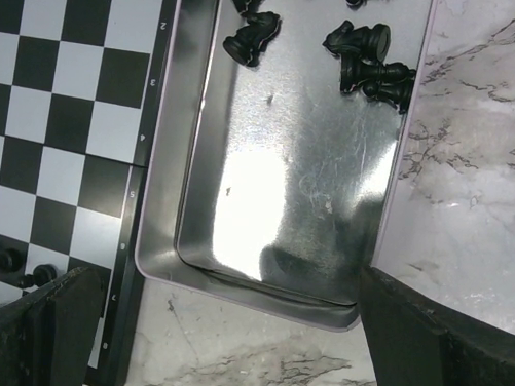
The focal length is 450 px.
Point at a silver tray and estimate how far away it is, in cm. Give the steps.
Position in the image: (274, 150)
Edges: (163, 100), (398, 153)
Size in the image = √((398 - 163)² + (153 - 100)²) = 241 px
Real size ≈ 12.2 cm
Depth = focal length · real size / size in the image = 450 · 12.2 / 241 = 22.8 cm
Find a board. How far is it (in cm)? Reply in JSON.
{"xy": [2, 63], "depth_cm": 28.3}
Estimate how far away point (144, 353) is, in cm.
28.4
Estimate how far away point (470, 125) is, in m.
0.220
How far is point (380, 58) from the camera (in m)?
0.222
